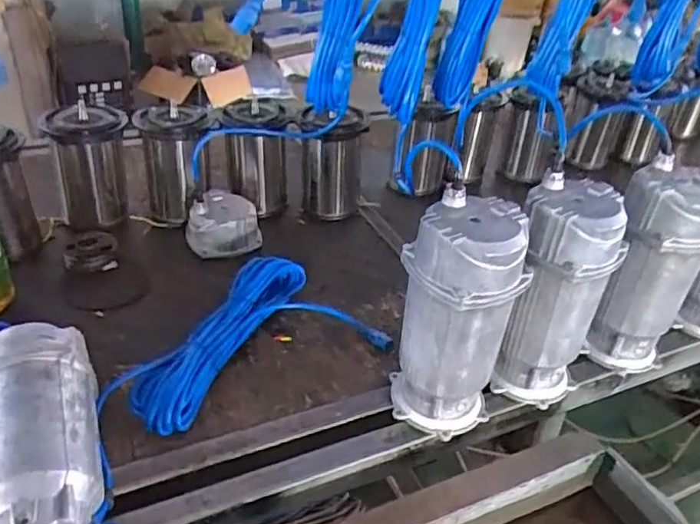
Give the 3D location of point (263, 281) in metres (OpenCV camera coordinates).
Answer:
(-0.140, 0.031, 0.980)

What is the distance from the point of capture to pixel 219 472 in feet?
2.400

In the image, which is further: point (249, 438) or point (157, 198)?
point (157, 198)

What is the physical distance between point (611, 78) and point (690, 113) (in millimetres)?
410

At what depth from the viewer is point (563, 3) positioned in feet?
3.214

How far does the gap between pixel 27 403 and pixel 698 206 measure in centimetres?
83.7

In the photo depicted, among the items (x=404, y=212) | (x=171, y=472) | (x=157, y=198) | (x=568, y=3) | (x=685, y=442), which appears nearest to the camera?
(x=171, y=472)

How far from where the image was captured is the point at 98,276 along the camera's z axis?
1.053 metres

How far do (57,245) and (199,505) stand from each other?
70.2cm

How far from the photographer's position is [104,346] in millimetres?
956

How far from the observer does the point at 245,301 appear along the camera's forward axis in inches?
36.92

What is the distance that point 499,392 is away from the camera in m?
0.856

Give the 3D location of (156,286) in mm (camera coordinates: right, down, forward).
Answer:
(-349, 44, 1085)

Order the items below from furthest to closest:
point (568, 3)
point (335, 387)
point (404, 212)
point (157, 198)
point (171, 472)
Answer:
point (404, 212) → point (157, 198) → point (568, 3) → point (335, 387) → point (171, 472)

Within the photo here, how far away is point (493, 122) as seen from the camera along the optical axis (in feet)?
4.506

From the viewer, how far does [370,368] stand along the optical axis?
0.886 m

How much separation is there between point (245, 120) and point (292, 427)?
617 mm

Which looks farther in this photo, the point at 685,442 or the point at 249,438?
the point at 685,442

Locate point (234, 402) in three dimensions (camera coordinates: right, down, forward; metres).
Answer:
(-0.154, 0.187, 0.806)

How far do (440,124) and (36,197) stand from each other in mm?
921

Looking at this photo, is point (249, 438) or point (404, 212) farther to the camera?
point (404, 212)

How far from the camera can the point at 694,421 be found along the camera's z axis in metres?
1.889

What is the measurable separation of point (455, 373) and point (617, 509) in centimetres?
31.3
